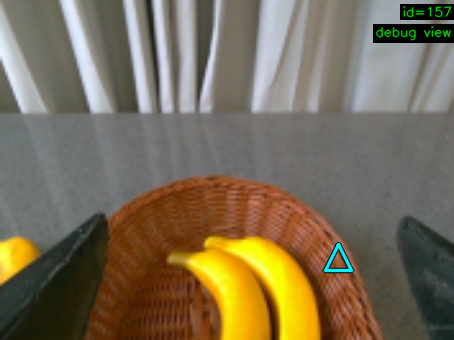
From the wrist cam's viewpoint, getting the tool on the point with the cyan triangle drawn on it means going down.
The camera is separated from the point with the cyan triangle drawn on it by 0.300 m.
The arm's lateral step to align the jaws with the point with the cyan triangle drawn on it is 0.090 m to the right.
